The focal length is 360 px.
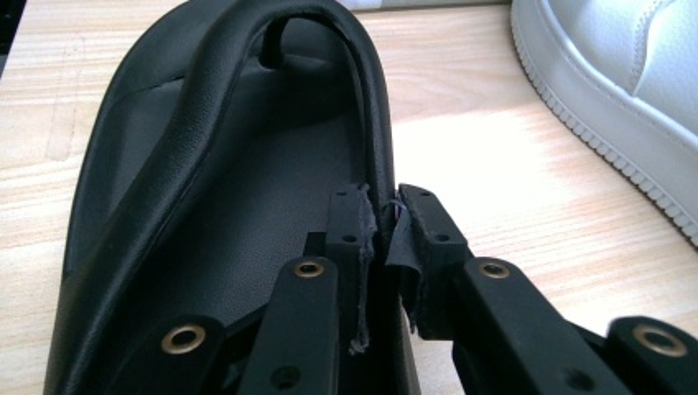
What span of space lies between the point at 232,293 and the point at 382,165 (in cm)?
5.9

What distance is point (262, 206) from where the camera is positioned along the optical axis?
0.135 metres

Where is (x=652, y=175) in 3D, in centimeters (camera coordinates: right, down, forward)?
(14.2, -1.0, 16.4)

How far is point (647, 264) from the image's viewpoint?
0.500ft

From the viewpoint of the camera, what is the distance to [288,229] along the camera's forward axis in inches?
5.11

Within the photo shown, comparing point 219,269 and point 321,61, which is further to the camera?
point 321,61

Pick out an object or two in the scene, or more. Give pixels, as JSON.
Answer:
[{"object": "black sandal", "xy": [206, 165]}]

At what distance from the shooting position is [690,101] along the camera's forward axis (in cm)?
14.6

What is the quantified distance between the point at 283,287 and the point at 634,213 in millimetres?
178

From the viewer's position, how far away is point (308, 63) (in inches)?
7.08

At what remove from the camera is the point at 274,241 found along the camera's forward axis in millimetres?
125

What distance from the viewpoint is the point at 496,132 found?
185 mm

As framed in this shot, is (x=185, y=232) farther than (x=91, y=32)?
No

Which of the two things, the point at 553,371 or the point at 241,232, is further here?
the point at 241,232

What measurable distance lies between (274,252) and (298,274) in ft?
0.174

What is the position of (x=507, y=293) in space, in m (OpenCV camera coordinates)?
(0.029, 0.018, 0.064)

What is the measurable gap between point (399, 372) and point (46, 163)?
0.522 feet

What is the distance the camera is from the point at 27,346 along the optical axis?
114mm
